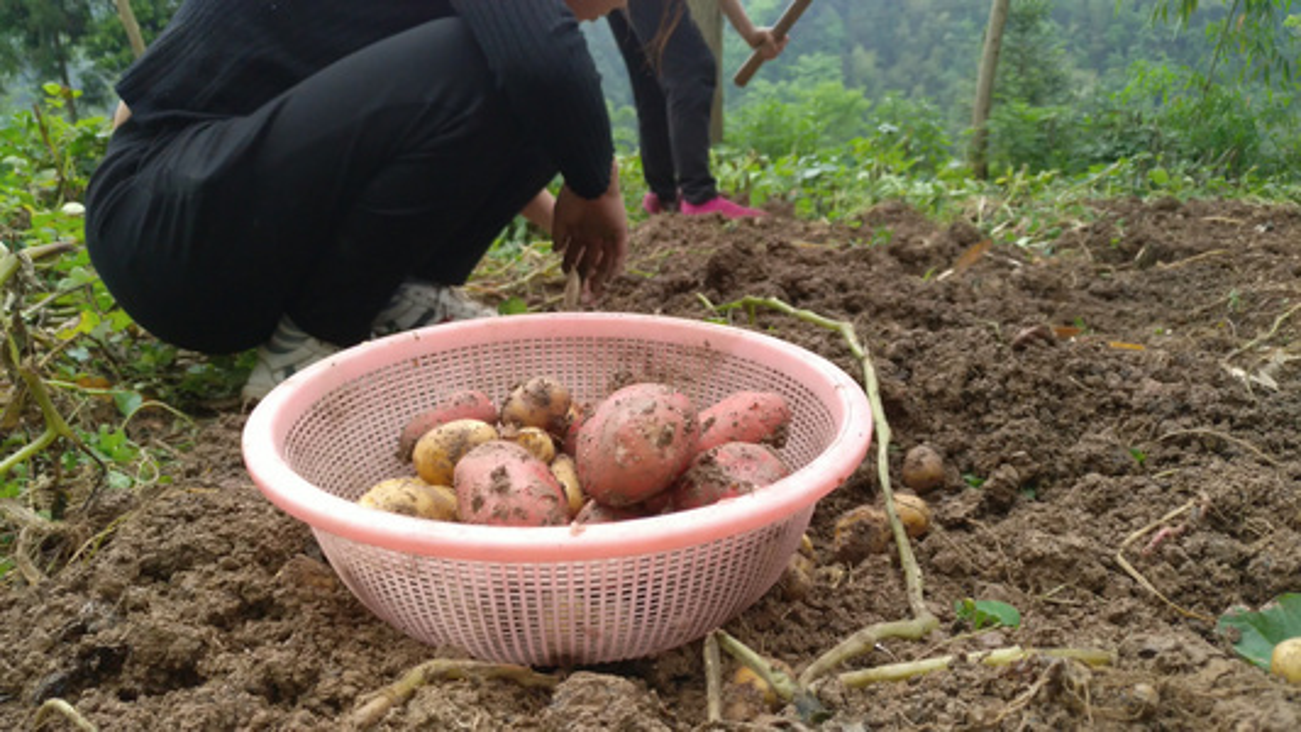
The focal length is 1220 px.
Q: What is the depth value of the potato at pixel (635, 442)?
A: 85.8 cm
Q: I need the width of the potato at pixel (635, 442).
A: 7.5 cm
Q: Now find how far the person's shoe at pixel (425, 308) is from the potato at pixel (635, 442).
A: 61.2 cm
